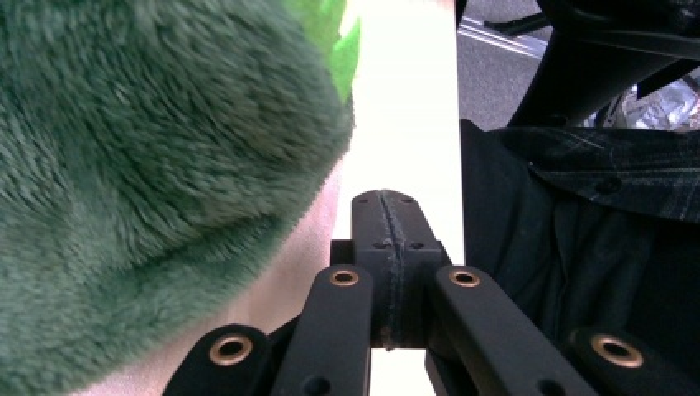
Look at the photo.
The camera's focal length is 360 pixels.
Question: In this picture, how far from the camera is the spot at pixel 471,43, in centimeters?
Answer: Approximately 104.7 centimeters

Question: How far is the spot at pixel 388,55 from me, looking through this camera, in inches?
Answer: Approximately 7.1 inches

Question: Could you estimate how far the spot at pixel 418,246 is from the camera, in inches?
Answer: Approximately 3.2 inches

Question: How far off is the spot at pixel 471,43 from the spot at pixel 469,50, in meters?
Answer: Approximately 0.028 meters

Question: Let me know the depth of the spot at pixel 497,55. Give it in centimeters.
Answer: Approximately 106.0 centimeters

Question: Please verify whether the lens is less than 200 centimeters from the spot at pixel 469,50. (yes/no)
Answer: Yes

